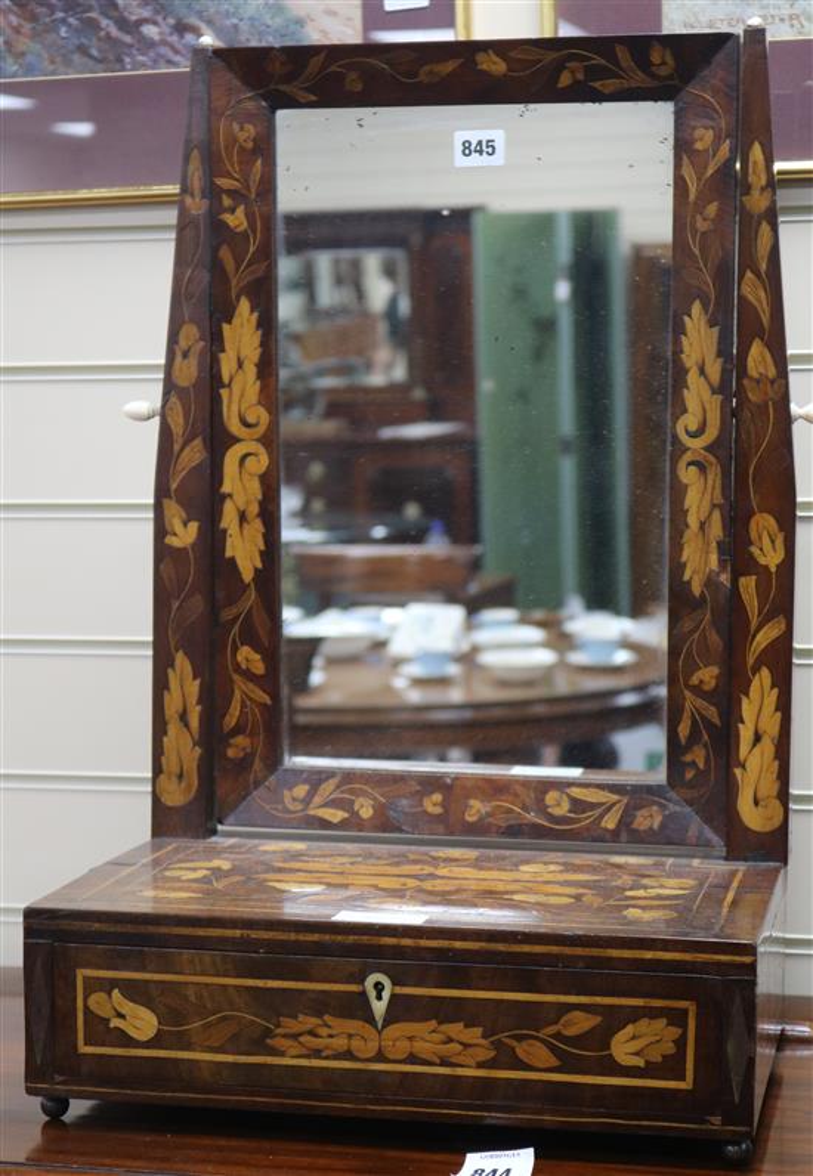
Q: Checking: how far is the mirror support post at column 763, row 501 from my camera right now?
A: ~1.45 m.
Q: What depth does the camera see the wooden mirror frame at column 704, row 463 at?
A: ~1.46 m.
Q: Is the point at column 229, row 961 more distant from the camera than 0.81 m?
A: Yep.
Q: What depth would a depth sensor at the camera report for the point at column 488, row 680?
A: ~1.51 m.
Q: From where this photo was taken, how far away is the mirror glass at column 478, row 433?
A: ~1.50 m.
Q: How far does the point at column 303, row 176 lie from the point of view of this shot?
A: ~1.50 m.
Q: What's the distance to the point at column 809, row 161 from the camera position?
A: ~1.52 m.
